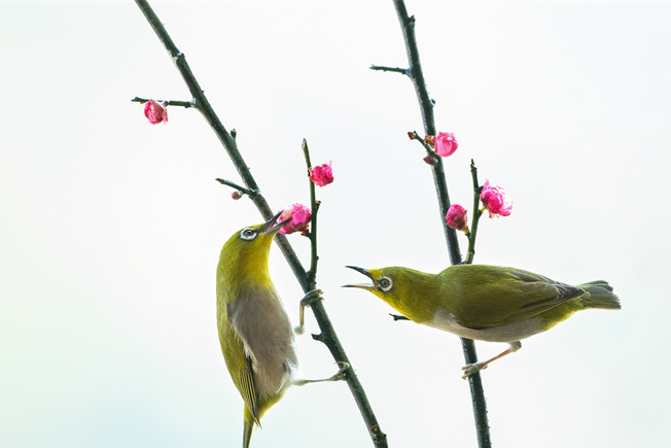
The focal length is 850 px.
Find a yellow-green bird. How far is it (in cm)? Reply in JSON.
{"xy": [485, 302], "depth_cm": 34.6}
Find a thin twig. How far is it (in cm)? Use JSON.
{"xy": [312, 220], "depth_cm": 29.0}
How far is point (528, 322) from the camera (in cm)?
36.3
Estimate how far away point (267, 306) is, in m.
0.395
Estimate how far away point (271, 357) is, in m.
0.405
